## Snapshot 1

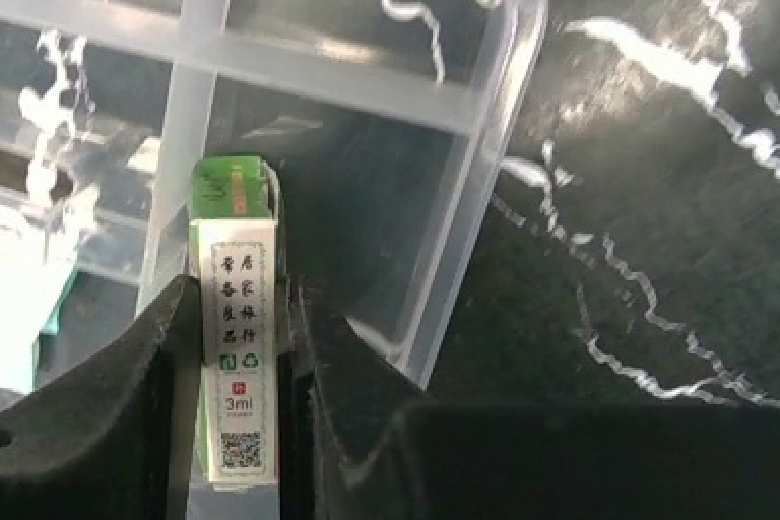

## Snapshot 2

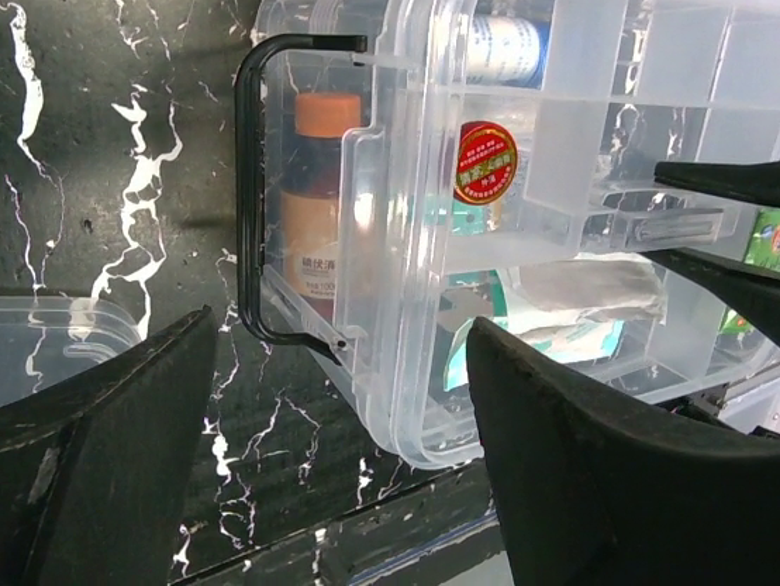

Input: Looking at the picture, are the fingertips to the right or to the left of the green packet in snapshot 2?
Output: left
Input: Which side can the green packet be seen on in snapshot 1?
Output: left
